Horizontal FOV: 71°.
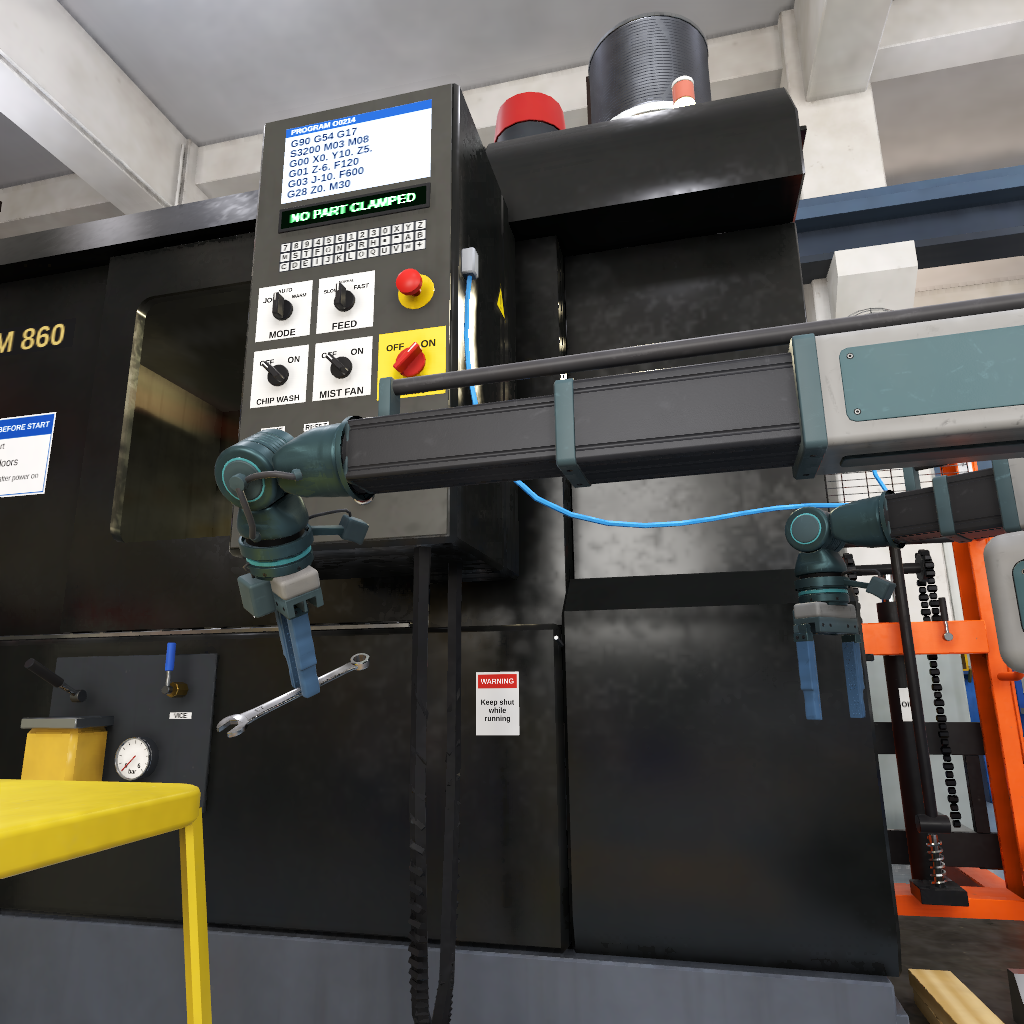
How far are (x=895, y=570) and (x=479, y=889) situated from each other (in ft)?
5.47

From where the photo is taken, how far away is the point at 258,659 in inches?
56.13

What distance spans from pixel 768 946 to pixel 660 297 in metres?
1.22

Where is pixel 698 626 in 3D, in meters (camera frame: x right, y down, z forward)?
(0.321, 0.197, 1.239)

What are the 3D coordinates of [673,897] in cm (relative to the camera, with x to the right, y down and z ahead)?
(25.9, 61.9, 115.4)

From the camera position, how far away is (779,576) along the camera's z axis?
128.5 centimetres

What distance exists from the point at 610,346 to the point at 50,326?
4.735 feet

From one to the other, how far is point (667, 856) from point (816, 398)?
922 mm

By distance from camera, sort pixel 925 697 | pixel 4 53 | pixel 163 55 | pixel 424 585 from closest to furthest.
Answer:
1. pixel 424 585
2. pixel 925 697
3. pixel 4 53
4. pixel 163 55

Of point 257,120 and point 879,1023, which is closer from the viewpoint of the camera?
point 879,1023

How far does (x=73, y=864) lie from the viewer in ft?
4.66

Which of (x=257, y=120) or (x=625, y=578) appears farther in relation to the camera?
(x=257, y=120)

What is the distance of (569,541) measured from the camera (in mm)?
1454

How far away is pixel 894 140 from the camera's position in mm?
5293

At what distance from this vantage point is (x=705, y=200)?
57.26 inches

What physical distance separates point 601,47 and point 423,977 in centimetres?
275.6

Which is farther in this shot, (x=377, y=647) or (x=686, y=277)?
(x=686, y=277)

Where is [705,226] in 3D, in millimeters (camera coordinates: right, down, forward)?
(414, -610, 1537)

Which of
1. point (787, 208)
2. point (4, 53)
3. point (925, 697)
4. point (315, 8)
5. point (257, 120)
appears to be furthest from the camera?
point (257, 120)

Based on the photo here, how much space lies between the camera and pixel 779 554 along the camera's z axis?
4.518 feet

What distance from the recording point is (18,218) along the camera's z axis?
5.56 m

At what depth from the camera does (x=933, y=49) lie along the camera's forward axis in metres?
4.16

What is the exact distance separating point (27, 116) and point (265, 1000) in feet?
15.87
